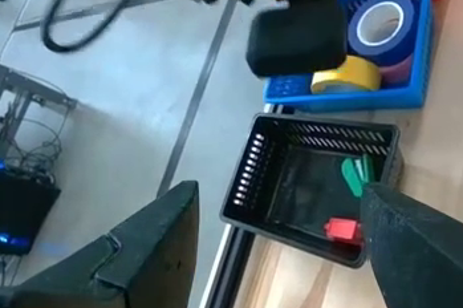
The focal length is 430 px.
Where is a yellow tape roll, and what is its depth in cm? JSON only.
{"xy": [354, 77], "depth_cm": 36.7}
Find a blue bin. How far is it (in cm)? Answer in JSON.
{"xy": [337, 102], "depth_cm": 38.1}
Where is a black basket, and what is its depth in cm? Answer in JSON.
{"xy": [289, 191], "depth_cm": 43.4}
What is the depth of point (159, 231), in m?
0.077
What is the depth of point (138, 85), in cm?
241.0
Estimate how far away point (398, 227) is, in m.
0.085
